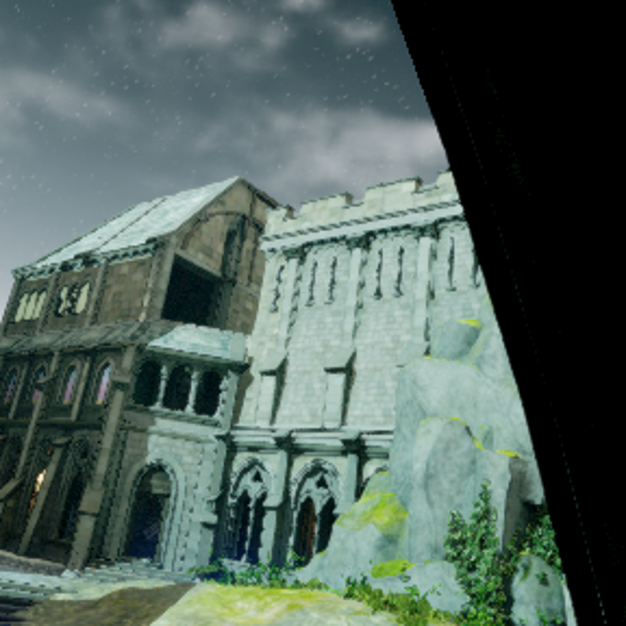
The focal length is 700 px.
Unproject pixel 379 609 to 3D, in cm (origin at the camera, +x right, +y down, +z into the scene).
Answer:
(153, 714, 1808)

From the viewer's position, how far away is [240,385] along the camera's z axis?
31.1 meters

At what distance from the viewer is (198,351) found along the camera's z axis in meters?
31.1

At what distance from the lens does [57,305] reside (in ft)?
124

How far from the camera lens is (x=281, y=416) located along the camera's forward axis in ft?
95.4

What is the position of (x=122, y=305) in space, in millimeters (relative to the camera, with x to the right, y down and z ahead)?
(-9521, -495, 34038)

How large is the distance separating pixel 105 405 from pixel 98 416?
62 cm

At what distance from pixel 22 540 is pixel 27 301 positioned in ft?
49.7

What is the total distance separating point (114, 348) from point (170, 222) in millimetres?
8148

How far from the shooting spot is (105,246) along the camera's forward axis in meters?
37.3

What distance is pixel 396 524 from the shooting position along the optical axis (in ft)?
75.3

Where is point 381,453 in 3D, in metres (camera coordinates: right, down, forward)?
(2.33, 4.85, 25.74)

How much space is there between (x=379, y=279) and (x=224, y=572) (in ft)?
42.9

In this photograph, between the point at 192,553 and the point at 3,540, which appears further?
the point at 3,540

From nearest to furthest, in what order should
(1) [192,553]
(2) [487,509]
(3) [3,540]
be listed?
(2) [487,509]
(1) [192,553]
(3) [3,540]

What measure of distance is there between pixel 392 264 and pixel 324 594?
526 inches

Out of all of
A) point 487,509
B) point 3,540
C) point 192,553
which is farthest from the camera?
point 3,540

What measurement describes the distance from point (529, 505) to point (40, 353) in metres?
24.1

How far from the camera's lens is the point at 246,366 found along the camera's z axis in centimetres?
3124

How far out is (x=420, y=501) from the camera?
21.4 meters

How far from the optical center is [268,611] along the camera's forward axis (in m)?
18.3
